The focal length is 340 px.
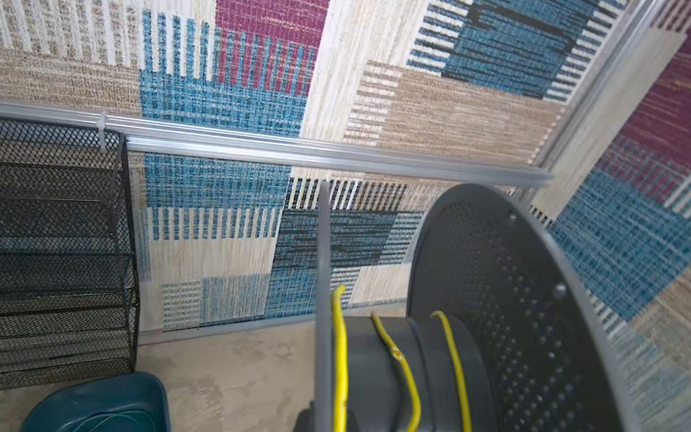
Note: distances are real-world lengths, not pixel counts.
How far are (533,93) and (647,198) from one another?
0.261 metres

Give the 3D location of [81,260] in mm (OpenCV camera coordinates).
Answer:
(-397, 63, 491)

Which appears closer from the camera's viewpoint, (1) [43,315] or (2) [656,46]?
(1) [43,315]

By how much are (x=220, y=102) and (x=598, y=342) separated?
1.543ft

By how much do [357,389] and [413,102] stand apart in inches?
20.58

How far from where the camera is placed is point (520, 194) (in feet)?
2.690

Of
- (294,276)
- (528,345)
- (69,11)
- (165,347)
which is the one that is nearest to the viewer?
(528,345)

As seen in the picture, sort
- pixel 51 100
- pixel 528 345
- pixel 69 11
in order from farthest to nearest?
1. pixel 51 100
2. pixel 69 11
3. pixel 528 345

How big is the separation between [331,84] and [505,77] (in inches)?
12.69

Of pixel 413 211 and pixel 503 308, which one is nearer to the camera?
pixel 503 308

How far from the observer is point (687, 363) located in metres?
0.572

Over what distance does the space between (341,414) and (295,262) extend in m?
0.614

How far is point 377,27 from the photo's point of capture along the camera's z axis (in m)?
0.479

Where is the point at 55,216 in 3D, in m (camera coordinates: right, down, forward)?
(-0.397, 0.002, 0.448)

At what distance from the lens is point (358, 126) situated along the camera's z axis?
56.3cm

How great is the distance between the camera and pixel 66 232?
466mm

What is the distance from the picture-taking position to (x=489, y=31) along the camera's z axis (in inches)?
21.61

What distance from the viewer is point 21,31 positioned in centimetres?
34.0

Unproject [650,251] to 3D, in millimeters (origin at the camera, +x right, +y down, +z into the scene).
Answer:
(534, 60, 619)

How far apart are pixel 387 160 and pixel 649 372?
1.917 feet

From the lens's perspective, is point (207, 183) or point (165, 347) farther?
point (165, 347)

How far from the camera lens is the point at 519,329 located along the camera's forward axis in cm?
10.8

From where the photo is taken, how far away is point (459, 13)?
0.513 meters
